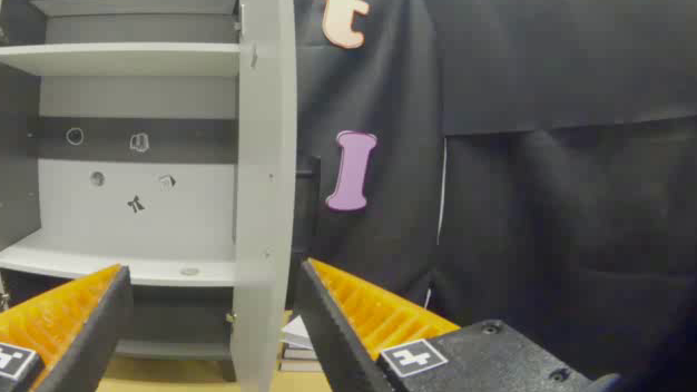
The spot at pixel [19, 49] — depth, in m?
=> It's roughly 0.362 m from the lens.
The spot at pixel [80, 234] — depth, in m?
=> It's roughly 0.694 m from the lens.
The spot at pixel [362, 47] — depth, in m?
=> It's roughly 1.213 m from the lens.
The spot at pixel [55, 244] — depth, in m?
=> It's roughly 0.574 m from the lens.
The spot at pixel [477, 301] — depth, in m?
=> It's roughly 1.151 m from the lens.
The spot at pixel [13, 265] — depth, in m?
=> It's roughly 0.427 m from the lens.
Range to the spot at pixel [100, 226], in m?
=> The spot at pixel [100, 226] sits about 0.722 m away.
